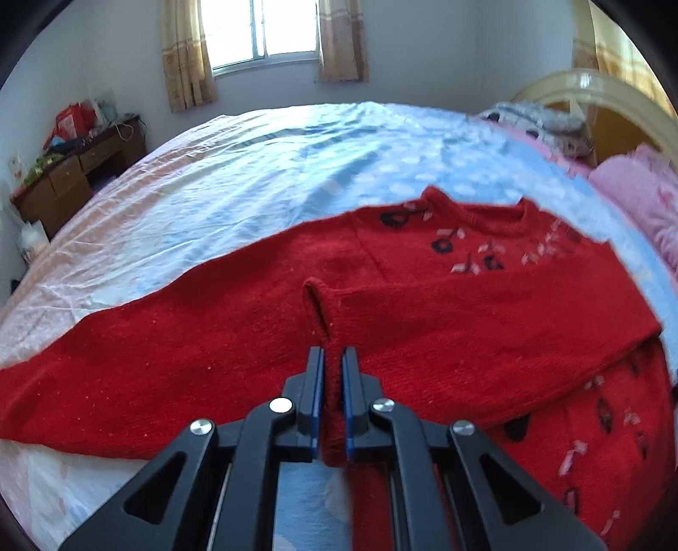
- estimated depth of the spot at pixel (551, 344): 12.7 centimeters.
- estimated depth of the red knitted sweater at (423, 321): 14.9 centimeters.
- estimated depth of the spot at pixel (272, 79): 142.3 centimeters.
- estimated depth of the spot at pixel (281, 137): 49.5 centimeters.
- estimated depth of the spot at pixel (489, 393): 11.3 centimeters.
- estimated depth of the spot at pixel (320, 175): 31.5 centimeters.
